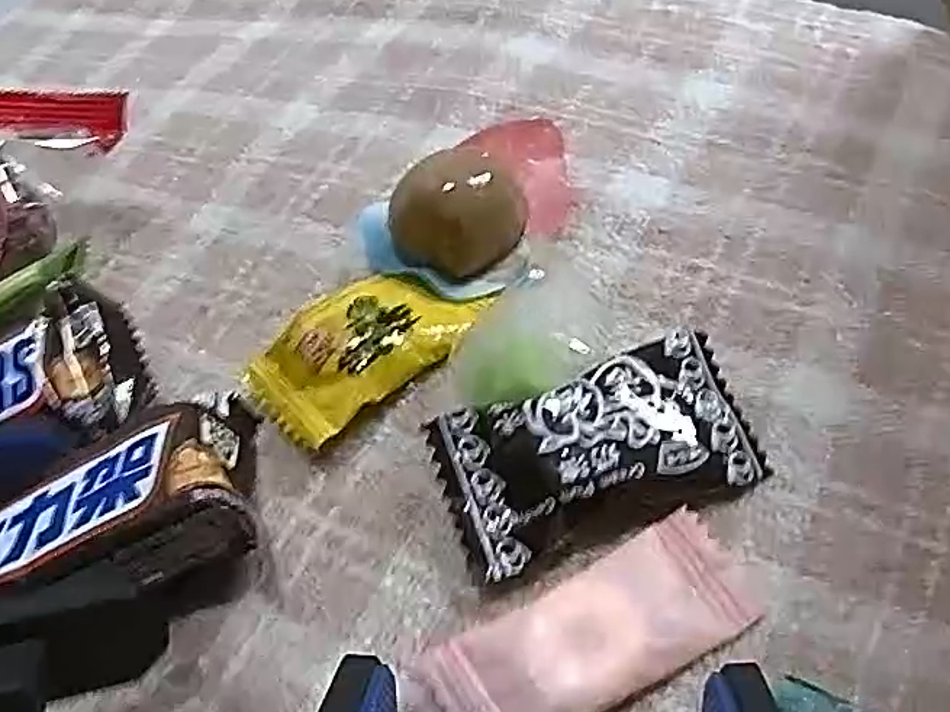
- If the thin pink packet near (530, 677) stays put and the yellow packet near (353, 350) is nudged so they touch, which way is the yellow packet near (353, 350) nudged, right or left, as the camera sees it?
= right
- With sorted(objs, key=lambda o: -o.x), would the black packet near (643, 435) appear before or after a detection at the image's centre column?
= before
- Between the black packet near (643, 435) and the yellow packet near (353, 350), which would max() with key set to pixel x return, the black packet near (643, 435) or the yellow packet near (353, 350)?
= the black packet
